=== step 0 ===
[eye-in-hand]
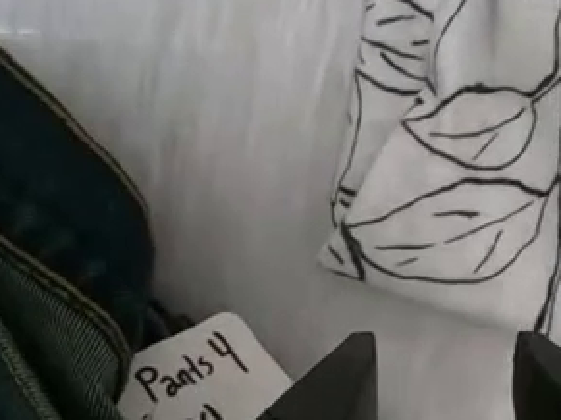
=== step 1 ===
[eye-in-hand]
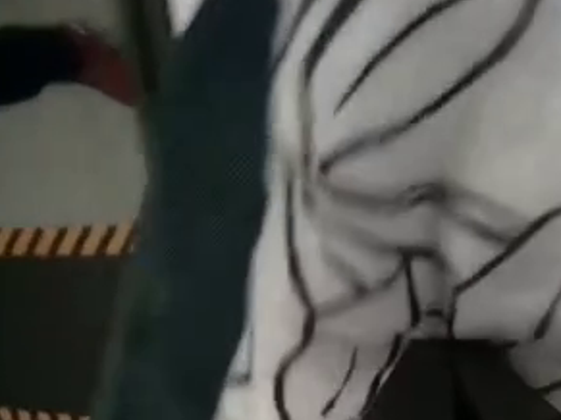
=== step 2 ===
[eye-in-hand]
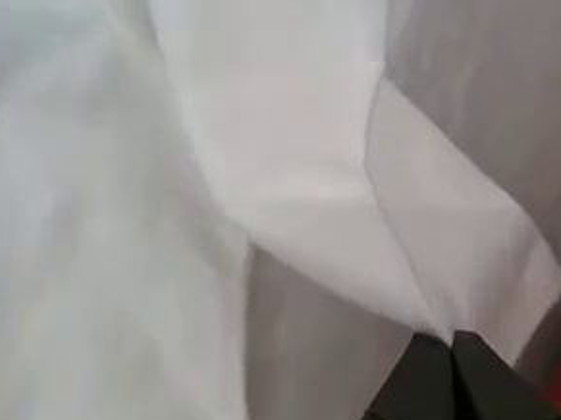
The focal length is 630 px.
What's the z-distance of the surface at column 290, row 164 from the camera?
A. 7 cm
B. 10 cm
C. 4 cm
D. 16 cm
D. 16 cm
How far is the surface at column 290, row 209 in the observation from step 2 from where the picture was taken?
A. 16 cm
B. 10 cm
A. 16 cm
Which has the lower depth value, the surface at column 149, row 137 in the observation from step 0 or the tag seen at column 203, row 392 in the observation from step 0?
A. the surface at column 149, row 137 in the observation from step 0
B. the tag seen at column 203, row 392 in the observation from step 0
B. the tag seen at column 203, row 392 in the observation from step 0
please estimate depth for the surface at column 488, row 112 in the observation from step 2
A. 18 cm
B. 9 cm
A. 18 cm
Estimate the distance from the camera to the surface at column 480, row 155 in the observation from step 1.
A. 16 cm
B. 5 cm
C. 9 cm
C. 9 cm
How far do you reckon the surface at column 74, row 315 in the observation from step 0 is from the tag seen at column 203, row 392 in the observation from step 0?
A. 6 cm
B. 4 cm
B. 4 cm
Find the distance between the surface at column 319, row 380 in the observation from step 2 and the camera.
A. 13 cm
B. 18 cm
B. 18 cm
